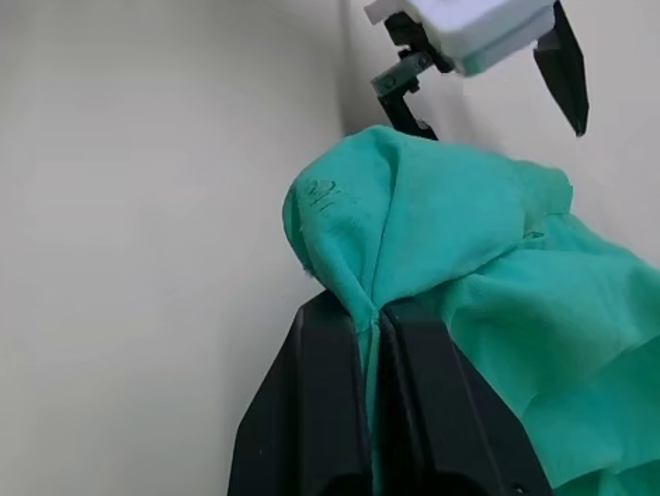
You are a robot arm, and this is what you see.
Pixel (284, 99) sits 28.6 cm from the camera.
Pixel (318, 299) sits 8.8 cm from the camera.
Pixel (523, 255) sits 12.8 cm from the camera.
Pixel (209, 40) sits 28.1 cm from the camera.
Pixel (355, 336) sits 7.8 cm from the camera.
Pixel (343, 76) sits 31.2 cm from the camera.
